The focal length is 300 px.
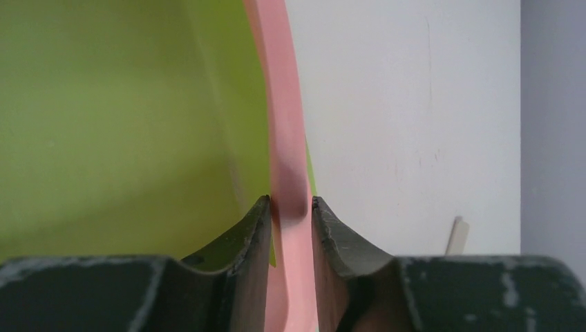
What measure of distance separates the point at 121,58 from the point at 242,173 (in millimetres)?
120

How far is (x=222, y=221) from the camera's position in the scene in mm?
244

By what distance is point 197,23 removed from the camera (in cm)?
22.5

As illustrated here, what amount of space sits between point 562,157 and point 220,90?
1.795 ft

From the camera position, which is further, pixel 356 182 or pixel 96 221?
pixel 356 182

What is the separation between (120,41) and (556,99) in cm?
60.2

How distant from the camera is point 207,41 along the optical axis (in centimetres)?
22.8

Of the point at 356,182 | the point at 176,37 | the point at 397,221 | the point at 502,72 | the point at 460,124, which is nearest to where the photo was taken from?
the point at 176,37

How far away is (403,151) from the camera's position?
346 mm

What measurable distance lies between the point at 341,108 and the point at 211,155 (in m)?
0.139

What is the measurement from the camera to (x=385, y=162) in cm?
33.3

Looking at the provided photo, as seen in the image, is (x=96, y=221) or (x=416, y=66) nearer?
(x=96, y=221)

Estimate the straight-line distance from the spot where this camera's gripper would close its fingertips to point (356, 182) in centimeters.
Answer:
17.9

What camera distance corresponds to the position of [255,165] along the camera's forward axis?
0.244 m

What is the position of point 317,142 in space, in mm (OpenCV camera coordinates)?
(22, -24, 289)

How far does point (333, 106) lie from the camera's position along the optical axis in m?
0.296

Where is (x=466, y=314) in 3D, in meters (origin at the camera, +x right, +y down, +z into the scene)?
(0.018, 0.015, 0.030)

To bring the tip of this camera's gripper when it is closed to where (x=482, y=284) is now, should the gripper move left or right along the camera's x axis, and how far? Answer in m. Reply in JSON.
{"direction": "right", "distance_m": 0.022}

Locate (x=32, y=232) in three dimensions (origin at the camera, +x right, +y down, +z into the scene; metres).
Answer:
(-0.167, 0.041, 0.187)

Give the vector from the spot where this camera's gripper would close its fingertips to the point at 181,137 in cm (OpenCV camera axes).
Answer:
(-8.4, -4.1, 7.6)

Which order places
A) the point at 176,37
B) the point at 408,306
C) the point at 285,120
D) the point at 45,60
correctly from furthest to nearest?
the point at 176,37, the point at 45,60, the point at 285,120, the point at 408,306

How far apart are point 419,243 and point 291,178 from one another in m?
0.291

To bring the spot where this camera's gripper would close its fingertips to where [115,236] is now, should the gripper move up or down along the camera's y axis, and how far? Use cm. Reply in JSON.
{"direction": "down", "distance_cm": 3.1}

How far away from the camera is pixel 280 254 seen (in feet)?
0.484

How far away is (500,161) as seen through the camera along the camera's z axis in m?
0.449

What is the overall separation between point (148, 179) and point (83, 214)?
0.151ft
